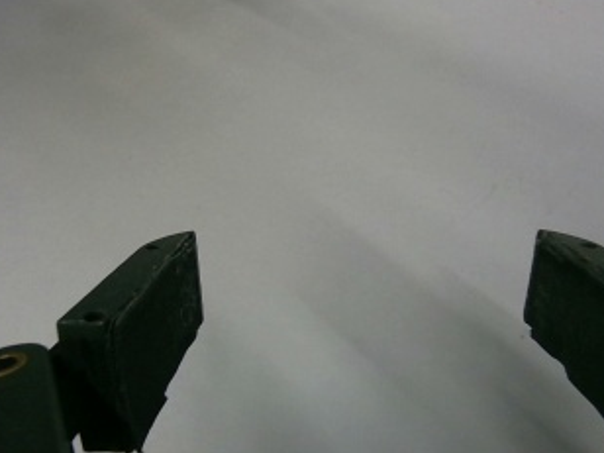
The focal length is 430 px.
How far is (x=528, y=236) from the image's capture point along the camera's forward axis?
131mm

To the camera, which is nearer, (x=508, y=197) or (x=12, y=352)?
(x=12, y=352)

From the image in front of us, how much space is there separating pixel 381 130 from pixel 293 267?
0.205 feet

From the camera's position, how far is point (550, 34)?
162mm

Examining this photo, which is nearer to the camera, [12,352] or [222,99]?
[12,352]

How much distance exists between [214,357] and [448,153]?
0.106 meters

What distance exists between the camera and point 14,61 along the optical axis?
0.760 ft

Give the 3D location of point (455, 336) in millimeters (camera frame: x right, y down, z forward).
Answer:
(46, 32, 123)

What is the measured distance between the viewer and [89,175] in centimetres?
18.4

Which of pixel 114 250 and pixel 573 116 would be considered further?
pixel 114 250

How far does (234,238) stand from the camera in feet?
0.507

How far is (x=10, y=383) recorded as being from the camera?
0.198 ft

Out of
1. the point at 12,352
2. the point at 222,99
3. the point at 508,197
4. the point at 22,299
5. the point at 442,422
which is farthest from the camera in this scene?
the point at 222,99

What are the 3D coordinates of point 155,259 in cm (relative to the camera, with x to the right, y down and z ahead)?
(-2.8, 0.6, 8.3)

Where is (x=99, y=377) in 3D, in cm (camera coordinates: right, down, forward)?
(-3.0, 2.3, 6.5)

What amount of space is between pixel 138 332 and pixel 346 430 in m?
0.074

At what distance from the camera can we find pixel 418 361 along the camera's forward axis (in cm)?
12.3

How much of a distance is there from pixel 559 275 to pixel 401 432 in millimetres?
64

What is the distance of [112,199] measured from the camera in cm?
17.5

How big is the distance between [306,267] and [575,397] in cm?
8.5

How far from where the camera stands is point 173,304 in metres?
0.085

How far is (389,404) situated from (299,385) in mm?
27

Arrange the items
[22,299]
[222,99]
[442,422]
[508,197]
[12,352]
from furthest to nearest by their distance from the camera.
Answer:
[222,99], [22,299], [508,197], [442,422], [12,352]
